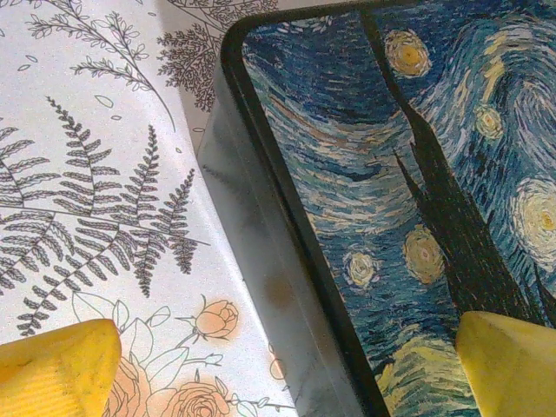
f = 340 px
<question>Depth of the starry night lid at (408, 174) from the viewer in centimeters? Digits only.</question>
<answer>9.9</answer>
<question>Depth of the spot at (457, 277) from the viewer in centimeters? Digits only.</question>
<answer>9.9</answer>
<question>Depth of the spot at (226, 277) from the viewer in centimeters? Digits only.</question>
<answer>16.1</answer>
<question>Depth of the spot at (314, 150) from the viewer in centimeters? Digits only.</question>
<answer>9.0</answer>
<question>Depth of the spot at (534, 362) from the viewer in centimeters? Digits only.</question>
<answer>6.6</answer>
